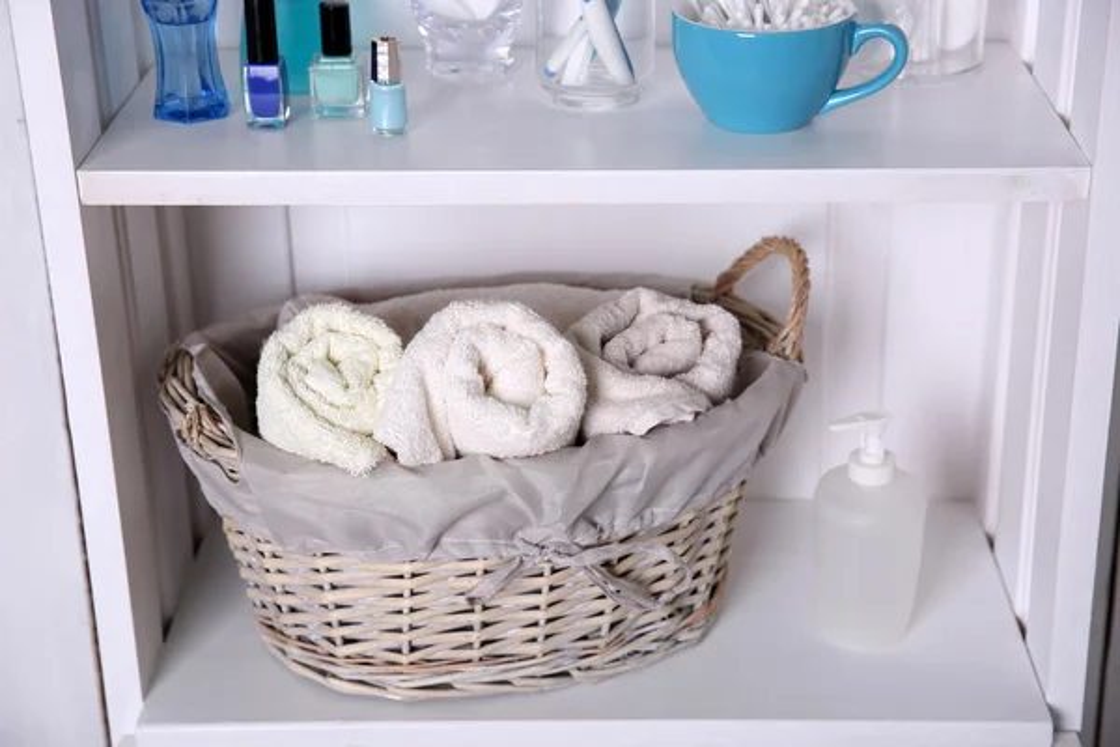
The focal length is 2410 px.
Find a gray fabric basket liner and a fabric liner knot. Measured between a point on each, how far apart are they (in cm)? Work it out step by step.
Gray fabric basket liner: pixel (476, 482), depth ≈ 155.7 cm
Fabric liner knot: pixel (590, 572), depth ≈ 160.5 cm
Offset across the image ≈ 9.7 cm
Depth offset = 160.5 − 155.7 = 4.8 cm
Total distance = √(offset across the image² + depth offset²) = √(9.7² + 4.8²) = 10.8 cm
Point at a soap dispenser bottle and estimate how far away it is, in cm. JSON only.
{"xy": [867, 542], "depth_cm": 172.1}
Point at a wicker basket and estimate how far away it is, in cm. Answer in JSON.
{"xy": [525, 613], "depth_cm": 163.3}
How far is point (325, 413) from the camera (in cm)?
160.6
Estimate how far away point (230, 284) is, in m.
1.858
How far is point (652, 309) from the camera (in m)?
1.718
